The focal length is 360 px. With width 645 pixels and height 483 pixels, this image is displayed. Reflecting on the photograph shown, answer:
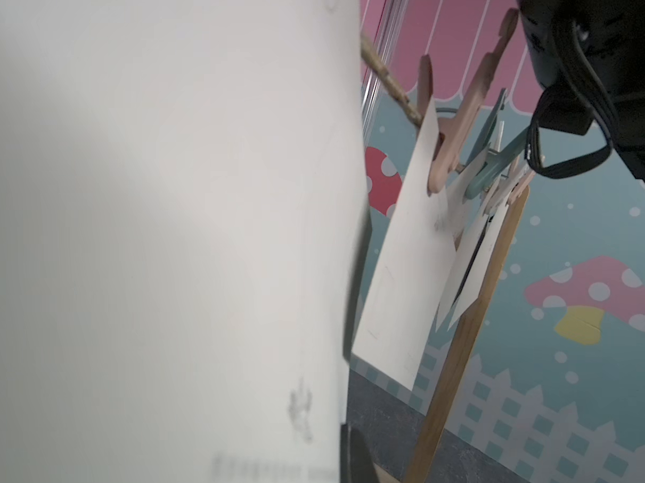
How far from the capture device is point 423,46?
0.816m

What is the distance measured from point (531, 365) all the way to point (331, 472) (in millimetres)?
769

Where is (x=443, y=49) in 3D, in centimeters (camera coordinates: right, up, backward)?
(27.0, 40.0, -79.1)

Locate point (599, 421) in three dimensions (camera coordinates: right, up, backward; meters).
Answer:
(0.511, -0.312, -0.634)

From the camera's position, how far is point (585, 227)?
25.37 inches

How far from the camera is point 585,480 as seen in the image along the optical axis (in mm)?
646

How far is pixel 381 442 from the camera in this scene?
641 mm

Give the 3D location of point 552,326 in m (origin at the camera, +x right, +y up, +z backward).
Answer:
(0.448, -0.155, -0.675)

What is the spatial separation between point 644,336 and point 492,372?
26.4 centimetres

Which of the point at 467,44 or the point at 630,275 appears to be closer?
the point at 630,275

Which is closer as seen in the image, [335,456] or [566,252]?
[335,456]

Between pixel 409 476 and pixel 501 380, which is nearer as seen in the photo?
pixel 409 476

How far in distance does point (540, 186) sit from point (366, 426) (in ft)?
1.811

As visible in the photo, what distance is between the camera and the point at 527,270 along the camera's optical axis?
0.699 m

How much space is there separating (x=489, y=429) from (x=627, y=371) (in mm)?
276

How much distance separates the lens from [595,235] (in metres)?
0.637

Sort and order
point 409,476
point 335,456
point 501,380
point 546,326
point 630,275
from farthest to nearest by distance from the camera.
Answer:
point 501,380, point 546,326, point 630,275, point 409,476, point 335,456

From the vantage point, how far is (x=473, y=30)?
75.5 centimetres

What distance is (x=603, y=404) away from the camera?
63.0cm

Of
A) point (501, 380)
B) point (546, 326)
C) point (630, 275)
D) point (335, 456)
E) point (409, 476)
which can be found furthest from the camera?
point (501, 380)

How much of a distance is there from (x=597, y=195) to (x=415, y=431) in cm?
54.1

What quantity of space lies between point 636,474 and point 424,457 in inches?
16.92

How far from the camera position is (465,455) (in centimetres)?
67.3
